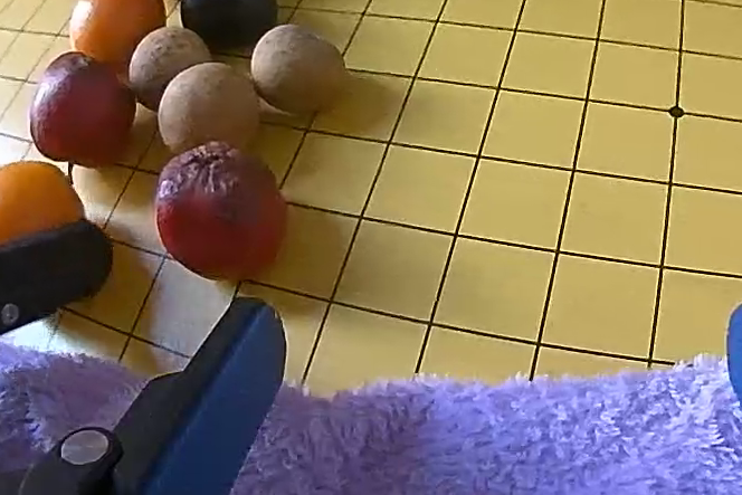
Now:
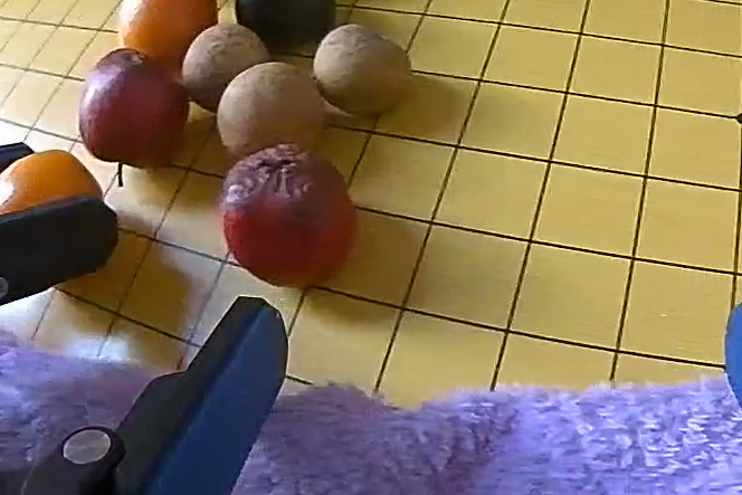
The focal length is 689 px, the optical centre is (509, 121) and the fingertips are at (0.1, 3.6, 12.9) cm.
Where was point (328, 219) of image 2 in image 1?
[258, 214]
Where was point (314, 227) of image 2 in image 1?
[244, 222]
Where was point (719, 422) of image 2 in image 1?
[632, 416]
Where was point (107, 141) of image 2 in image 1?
[56, 141]
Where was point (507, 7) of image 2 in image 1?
[446, 5]
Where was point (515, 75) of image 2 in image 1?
[449, 72]
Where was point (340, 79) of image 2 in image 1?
[273, 78]
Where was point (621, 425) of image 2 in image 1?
[532, 417]
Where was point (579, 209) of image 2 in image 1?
[506, 203]
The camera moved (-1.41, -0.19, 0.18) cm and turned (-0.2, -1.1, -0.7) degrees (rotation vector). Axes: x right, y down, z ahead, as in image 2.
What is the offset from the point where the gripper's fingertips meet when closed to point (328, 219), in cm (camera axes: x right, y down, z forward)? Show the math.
In image 1: (258, 214)
Lens distortion: too large to triangulate
Depth by eye ≈ 13.6 cm
Right of the camera = (x - centre x) × depth / focal length = (328 - 509) × 13.6 / 689 = -3.6 cm
Down from the camera = (y - centre y) × depth / focal length = (219 - 121) × 13.6 / 689 = 1.9 cm
From the fingertips = (right, down, depth) - fingertips = (-3.6, 1.9, 13.6) - (0.1, 3.6, 12.9) = (-3.7, -1.7, 0.7) cm
Is that point where the fingertips would close? maybe
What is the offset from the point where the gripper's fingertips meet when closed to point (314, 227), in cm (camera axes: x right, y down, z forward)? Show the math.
In image 1: (244, 222)
Lens distortion: too large to triangulate
Depth by eye ≈ 13.4 cm
Right of the camera = (x - centre x) × depth / focal length = (314 - 509) × 13.4 / 689 = -3.8 cm
Down from the camera = (y - centre y) × depth / focal length = (227 - 121) × 13.4 / 689 = 2.1 cm
From the fingertips = (right, down, depth) - fingertips = (-3.8, 2.1, 13.4) - (0.1, 3.6, 12.9) = (-3.9, -1.5, 0.5) cm
Is that point where the fingertips would close? maybe
